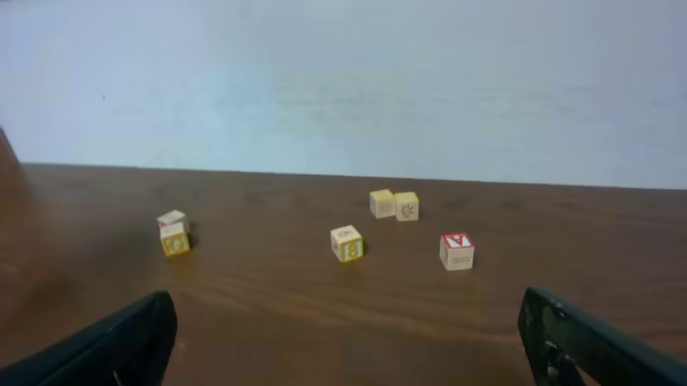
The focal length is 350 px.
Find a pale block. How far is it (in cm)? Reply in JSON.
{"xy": [382, 199], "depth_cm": 49.2}
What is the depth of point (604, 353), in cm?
6.5
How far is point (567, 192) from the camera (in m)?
0.532
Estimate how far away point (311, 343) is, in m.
0.316
